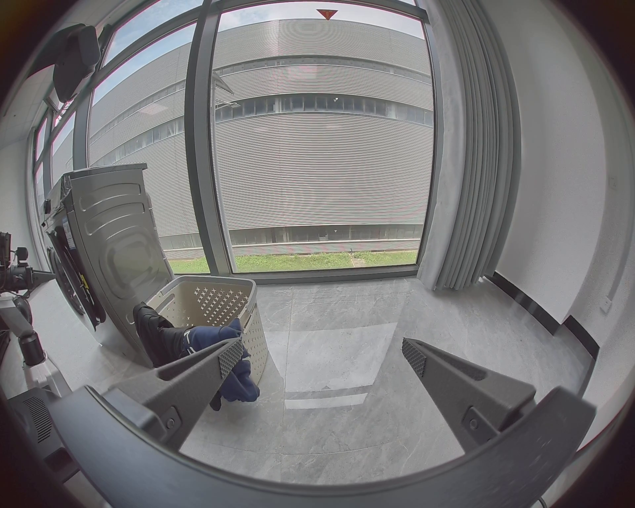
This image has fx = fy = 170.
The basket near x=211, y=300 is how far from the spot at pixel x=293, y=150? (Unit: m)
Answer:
0.879 m
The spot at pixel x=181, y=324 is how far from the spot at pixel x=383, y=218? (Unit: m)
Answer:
1.253 m
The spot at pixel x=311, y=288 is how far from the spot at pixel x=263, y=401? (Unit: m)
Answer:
0.715 m
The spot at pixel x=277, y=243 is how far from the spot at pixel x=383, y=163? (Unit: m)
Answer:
0.852 m
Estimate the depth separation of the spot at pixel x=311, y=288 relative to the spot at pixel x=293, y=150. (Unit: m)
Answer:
0.217 m
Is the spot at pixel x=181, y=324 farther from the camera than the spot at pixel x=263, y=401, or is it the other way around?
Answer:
the spot at pixel x=181, y=324
